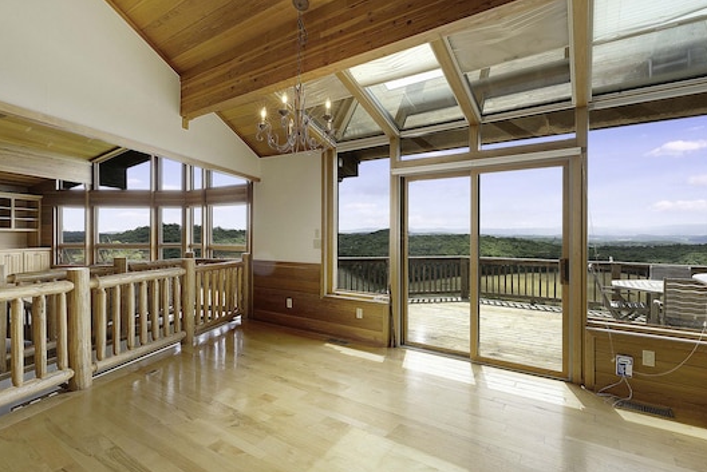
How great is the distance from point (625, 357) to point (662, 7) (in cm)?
254

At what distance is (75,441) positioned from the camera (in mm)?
1949

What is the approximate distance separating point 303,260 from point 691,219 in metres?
3.88

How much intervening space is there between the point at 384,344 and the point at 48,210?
332 inches

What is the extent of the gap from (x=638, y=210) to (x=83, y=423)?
4.48 metres

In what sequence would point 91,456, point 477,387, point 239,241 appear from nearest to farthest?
point 91,456, point 477,387, point 239,241

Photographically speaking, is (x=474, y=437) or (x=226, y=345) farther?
(x=226, y=345)

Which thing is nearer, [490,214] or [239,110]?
[490,214]

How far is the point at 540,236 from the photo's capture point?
126 inches

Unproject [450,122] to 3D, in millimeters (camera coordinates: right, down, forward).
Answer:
(1038, -1215, 3536)

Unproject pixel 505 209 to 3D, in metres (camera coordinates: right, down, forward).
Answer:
(1.53, -0.27, 3.32)

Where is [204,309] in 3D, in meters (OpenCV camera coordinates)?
(-1.92, 0.95, 4.19)

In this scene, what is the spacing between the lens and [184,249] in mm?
6428

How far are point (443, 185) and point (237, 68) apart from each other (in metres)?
2.44

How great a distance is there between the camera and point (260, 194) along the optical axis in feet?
16.0

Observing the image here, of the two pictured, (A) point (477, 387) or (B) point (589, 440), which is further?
(A) point (477, 387)

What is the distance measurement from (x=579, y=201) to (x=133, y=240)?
25.8 ft

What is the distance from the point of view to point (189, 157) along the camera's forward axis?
3869mm

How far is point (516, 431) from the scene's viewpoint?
7.07ft

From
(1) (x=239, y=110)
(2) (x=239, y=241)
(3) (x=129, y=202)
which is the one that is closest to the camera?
(1) (x=239, y=110)

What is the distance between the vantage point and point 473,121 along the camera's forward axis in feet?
11.0

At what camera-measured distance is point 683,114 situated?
8.58 ft

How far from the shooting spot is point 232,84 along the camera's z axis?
3.26 m
